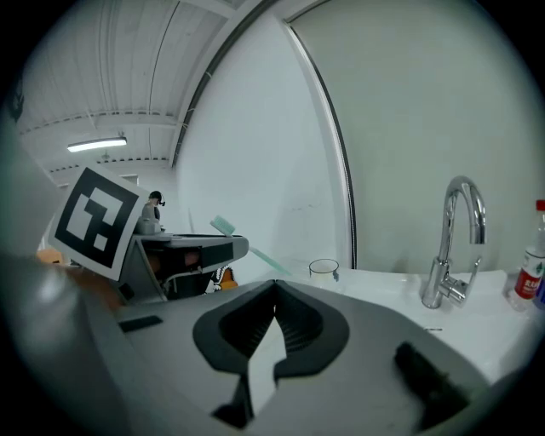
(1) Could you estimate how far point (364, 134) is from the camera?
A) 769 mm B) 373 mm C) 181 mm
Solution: B
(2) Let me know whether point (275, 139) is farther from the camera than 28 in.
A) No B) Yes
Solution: A
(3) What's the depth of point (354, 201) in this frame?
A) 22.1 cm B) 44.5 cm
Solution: B
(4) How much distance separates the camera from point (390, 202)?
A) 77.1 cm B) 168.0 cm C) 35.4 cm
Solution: C
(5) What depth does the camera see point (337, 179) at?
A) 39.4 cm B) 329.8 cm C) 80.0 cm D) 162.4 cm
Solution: A
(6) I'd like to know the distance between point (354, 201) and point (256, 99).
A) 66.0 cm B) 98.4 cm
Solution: A
